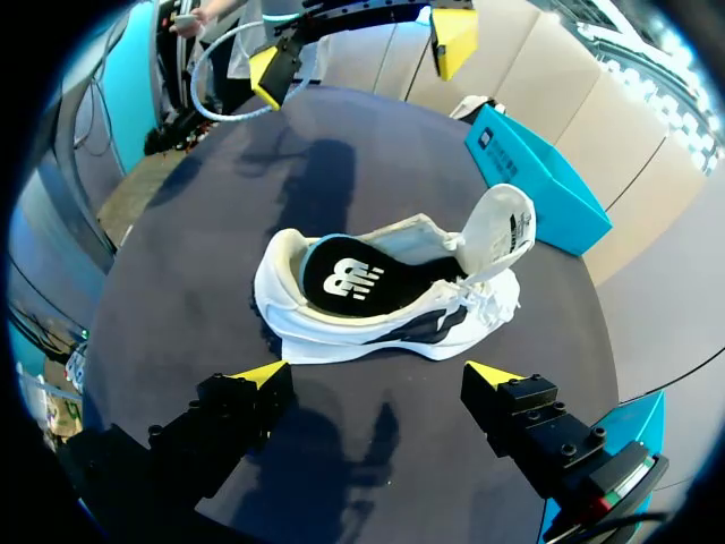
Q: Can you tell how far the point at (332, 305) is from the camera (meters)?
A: About 0.172 m.
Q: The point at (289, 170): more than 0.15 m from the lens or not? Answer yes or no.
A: Yes.
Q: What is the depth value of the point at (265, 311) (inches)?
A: About 5.8 in.
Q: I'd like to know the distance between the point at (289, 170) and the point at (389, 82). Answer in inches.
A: About 66.3 in.
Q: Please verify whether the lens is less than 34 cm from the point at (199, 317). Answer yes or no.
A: Yes.
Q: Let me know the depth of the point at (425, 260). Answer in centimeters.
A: About 21.4 cm.
